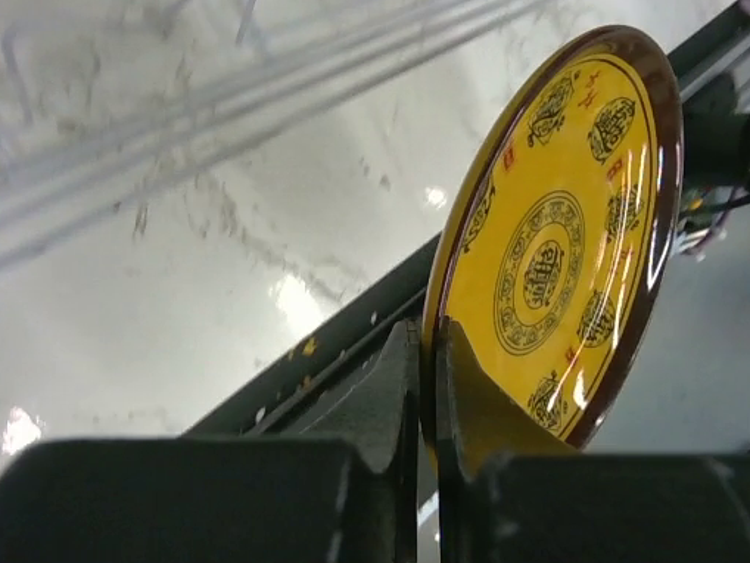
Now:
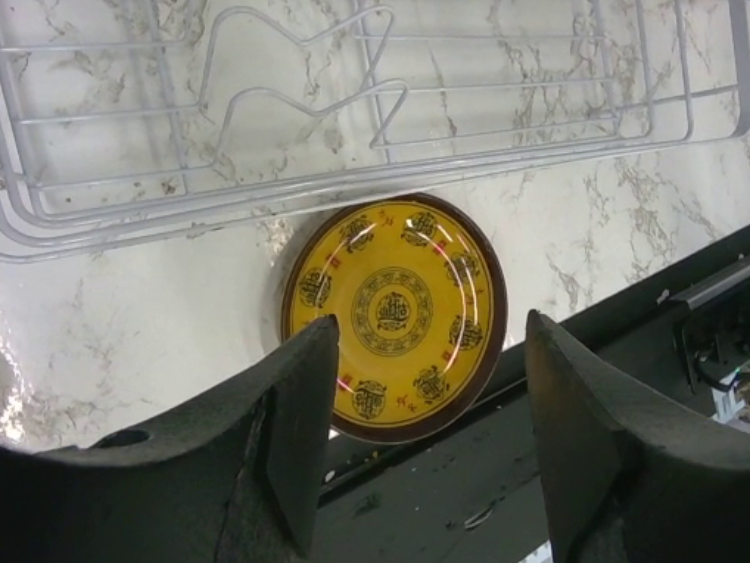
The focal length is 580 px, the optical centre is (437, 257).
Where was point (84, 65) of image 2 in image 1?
out of view
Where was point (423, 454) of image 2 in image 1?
[362, 368]
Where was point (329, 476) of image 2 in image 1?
[260, 414]
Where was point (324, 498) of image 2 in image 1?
[262, 440]
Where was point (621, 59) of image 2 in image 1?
out of view
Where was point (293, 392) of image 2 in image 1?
on the gripper
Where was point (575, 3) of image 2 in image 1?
out of view
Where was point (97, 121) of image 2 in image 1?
out of view
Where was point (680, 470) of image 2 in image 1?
on the gripper
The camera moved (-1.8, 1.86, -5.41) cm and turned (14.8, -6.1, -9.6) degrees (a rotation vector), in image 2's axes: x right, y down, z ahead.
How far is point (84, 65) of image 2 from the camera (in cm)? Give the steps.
Match in image 1: out of view, so can't triangulate
Depth by eye ≈ 27.4 cm
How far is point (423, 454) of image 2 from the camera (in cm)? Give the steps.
Match in image 1: (362, 368)
Lens distortion: small
Corrected for the turn = (362, 368) rotated by (-14.8, 6.1, 9.6) degrees = (389, 522)
Shift in y = 522 − 454 = 68 px
Pixels from centre = 522 − 257 = 265 px
Depth = (focal length × move down − pixels from centre × move ahead) ÷ shift = (580 × 1.86 − 265 × (-5.41)) ÷ 68 = (1078.8 − (-1433.65)) ÷ 68 = 2512.45 ÷ 68 = 36.9 cm
